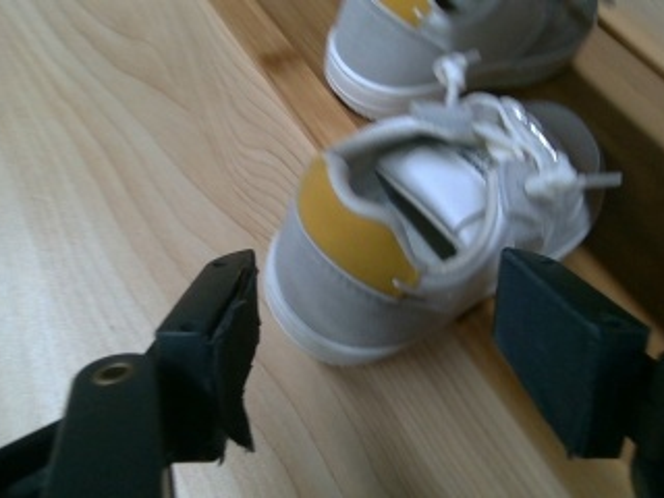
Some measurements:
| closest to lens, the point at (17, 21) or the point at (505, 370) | The point at (505, 370) |
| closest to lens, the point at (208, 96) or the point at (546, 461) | The point at (546, 461) |
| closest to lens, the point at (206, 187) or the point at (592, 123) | The point at (206, 187) |
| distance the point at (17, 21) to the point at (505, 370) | 305 millimeters |
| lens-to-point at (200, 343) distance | 68 millimeters |
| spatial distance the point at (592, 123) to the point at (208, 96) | 207 millimeters |
